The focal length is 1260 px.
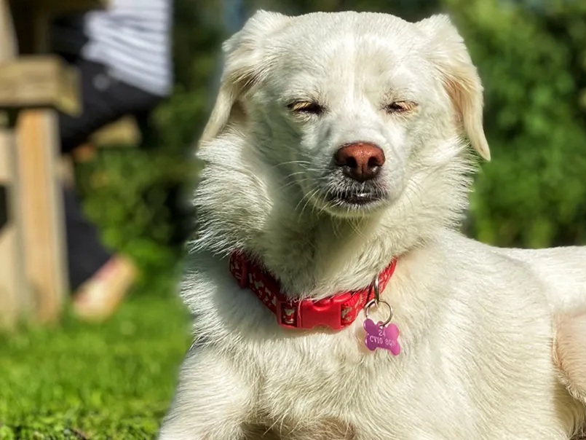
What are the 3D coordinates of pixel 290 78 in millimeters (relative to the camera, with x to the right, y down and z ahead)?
(-4, -308, 2746)

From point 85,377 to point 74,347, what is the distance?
1.39 m

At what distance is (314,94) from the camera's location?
106 inches

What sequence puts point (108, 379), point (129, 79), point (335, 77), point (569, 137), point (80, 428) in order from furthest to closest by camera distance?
point (569, 137)
point (129, 79)
point (108, 379)
point (80, 428)
point (335, 77)

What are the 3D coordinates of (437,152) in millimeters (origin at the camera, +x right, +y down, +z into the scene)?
(335, -157, 2914)

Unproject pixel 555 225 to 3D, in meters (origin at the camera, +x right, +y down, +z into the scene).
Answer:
(2.09, 0.04, 9.88)

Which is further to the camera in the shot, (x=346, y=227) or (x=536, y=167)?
(x=536, y=167)

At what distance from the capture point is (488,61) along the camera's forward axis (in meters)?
10.5

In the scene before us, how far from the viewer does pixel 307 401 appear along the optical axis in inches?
107

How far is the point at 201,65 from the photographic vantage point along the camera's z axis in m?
17.5

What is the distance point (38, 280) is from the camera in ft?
24.7

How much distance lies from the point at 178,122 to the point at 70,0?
28.4ft

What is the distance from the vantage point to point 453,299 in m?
2.93

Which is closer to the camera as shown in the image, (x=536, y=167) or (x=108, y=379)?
(x=108, y=379)

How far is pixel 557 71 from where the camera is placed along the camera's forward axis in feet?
33.5

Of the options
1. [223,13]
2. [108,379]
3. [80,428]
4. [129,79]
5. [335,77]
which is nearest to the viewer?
[335,77]

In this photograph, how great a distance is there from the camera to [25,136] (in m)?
7.63

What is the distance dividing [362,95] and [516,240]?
766 centimetres

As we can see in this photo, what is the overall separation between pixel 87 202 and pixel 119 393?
9.09 meters

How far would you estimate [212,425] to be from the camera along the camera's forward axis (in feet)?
9.16

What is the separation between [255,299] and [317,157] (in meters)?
0.38

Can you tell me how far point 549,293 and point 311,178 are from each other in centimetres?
87
